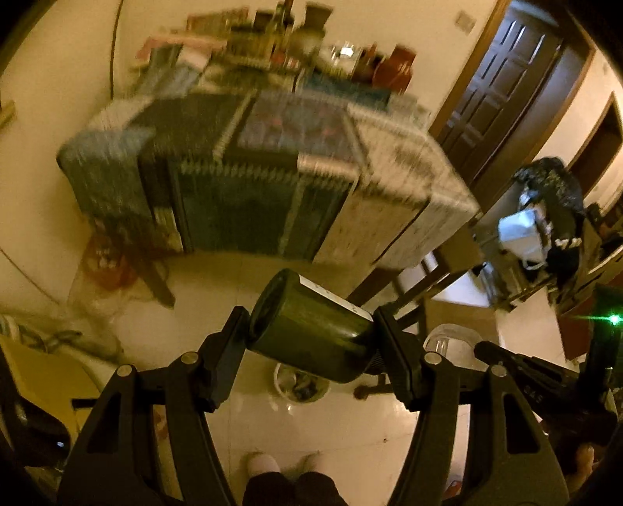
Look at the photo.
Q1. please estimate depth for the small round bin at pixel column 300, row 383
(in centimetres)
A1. 67 cm

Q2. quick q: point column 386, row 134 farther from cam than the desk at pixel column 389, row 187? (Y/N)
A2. Y

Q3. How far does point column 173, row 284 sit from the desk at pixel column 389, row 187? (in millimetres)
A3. 835 mm

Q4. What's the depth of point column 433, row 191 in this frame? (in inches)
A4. 14 in

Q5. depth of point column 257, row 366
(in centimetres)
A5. 75 cm

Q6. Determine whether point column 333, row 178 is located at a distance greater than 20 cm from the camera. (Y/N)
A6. Y

